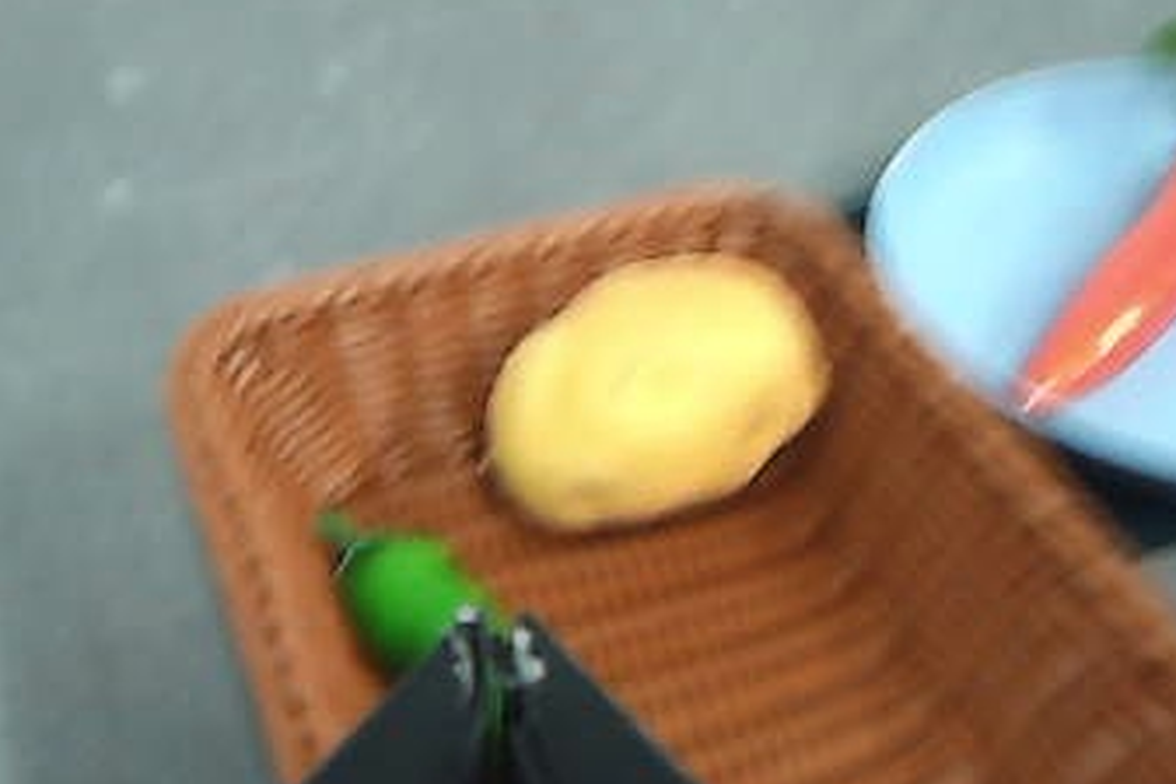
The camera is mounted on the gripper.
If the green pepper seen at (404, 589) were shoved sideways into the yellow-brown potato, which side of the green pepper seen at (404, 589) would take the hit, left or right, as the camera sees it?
right

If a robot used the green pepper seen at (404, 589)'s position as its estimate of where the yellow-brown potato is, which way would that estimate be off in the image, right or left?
left

